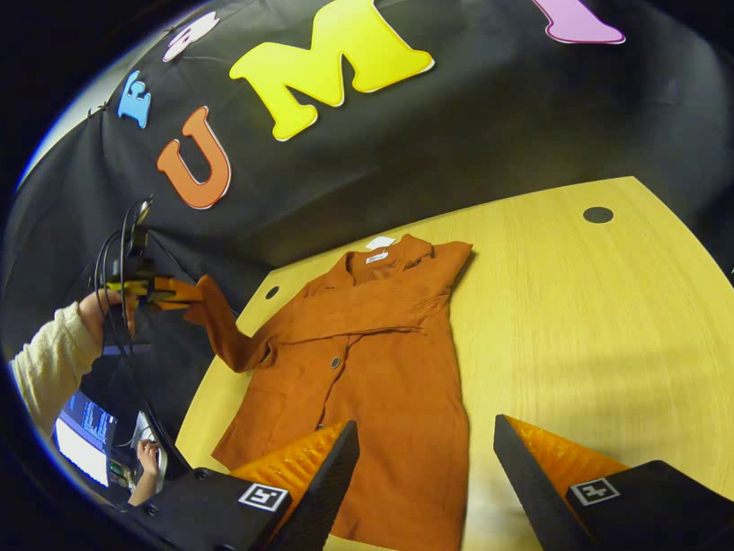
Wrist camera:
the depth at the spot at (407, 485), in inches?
8.8 in
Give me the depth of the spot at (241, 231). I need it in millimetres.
835 mm
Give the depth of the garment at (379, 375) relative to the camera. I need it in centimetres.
37.3 cm
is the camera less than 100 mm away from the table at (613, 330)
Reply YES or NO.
NO
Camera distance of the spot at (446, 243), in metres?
0.514 m
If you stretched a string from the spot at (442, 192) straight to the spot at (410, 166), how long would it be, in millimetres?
100 mm
